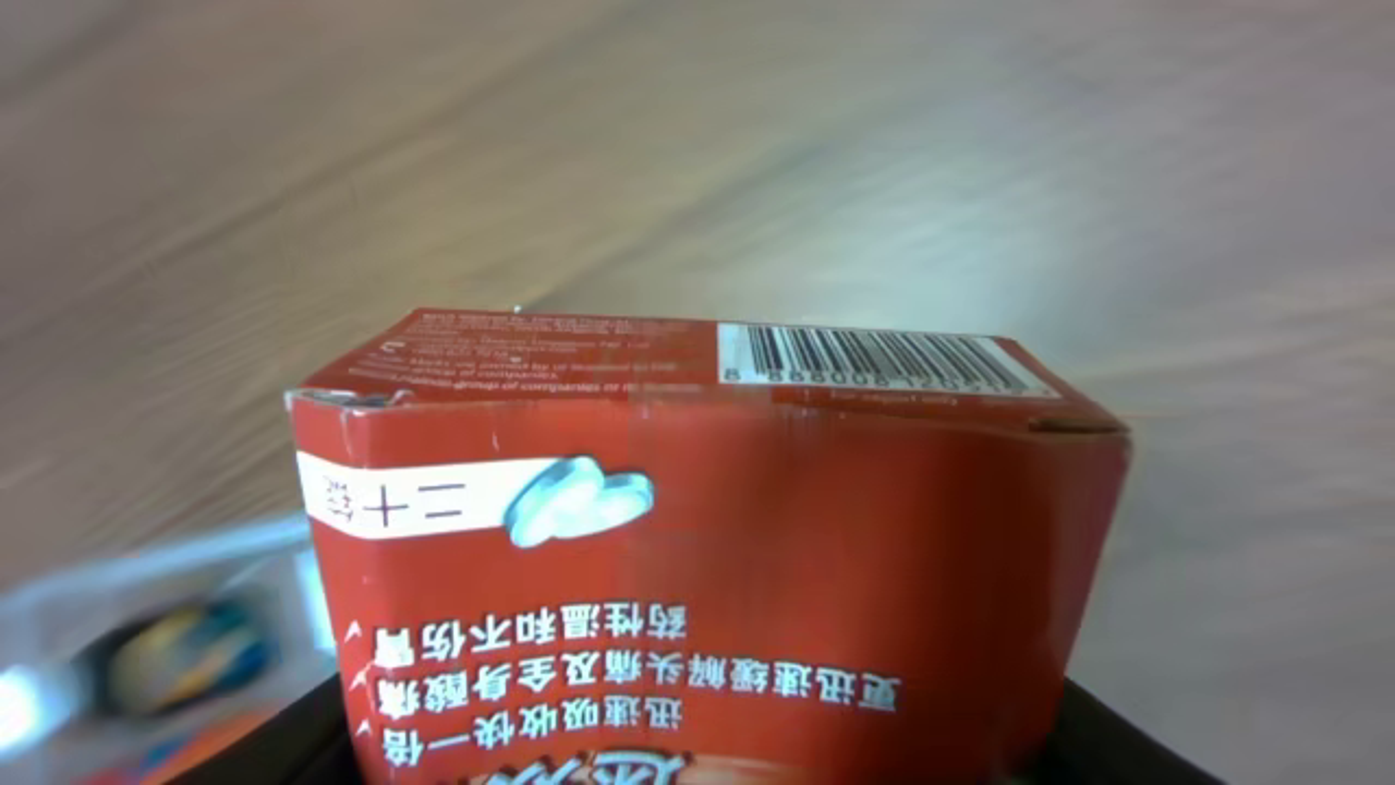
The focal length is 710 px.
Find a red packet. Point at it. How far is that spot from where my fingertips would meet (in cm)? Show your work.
Where the fingertips would meet: pixel (689, 649), depth ≈ 9.5 cm
Red packet: pixel (709, 544), depth ≈ 5.9 cm
Ahead = object depth - fingertip depth = 5.9 - 9.5 = -3.6 cm
Right of the fingertips ≈ 0.2 cm
Down from the fingertips ≈ -2.2 cm
Straight-line distance = sqrt(ahead^2 + right^2 + down^2) = sqrt((-3.6)^2 + 0.2^2 + (-2.2)^2) = 4.2 cm
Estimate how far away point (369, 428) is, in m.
0.06
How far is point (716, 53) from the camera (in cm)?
32.0
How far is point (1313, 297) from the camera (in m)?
0.24
